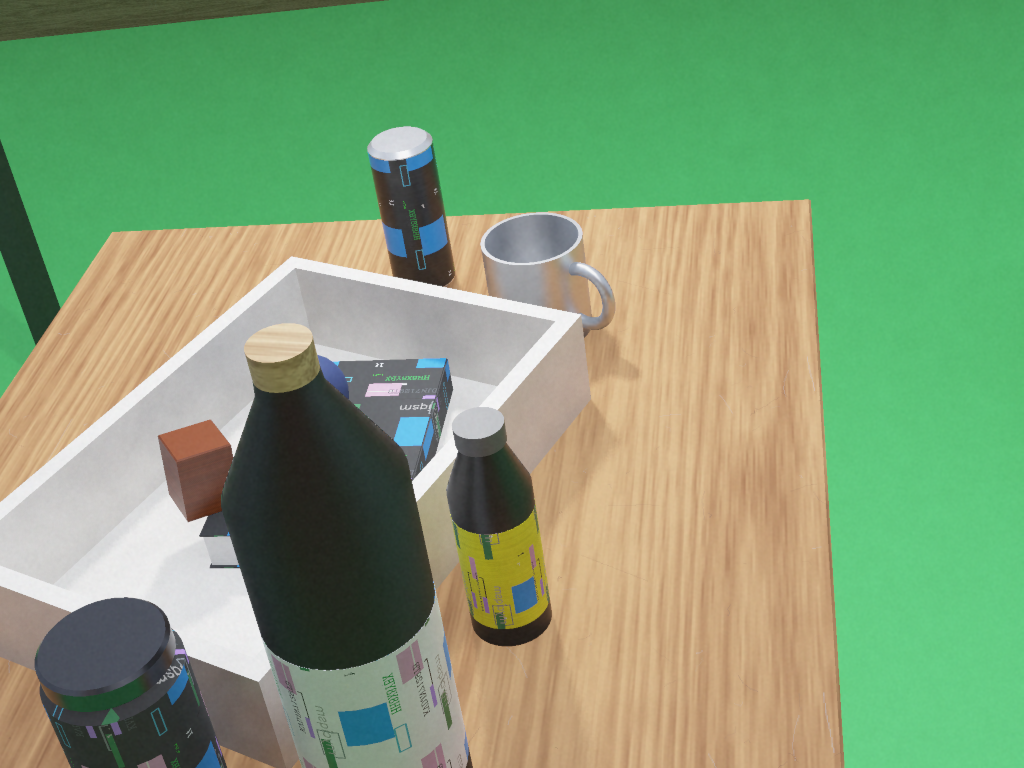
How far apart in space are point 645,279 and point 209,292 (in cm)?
38.1

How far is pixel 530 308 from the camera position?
108.5cm

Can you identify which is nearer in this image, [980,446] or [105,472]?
[105,472]

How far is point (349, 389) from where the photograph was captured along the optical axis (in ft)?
3.63

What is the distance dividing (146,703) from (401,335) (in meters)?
0.47

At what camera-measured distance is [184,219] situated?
11.246 feet

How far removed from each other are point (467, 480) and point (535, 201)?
2.48 metres

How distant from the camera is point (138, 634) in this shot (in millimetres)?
758

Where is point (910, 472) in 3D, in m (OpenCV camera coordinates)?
(0.637, 0.141, 2.401)

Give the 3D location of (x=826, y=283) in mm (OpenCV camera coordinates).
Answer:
(602, -192, 2877)

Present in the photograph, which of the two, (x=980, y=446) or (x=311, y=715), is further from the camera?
(x=980, y=446)

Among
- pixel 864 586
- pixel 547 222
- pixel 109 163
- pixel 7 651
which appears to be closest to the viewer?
pixel 7 651

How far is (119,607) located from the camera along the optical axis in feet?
2.55

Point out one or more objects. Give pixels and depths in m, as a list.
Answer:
- block [196,468]: 0.981 m
- can [411,205]: 1.208 m

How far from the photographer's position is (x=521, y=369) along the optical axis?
1.02 metres

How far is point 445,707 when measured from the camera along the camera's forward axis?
2.481 feet

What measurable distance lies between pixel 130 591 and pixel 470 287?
407 mm

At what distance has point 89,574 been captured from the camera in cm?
101.8
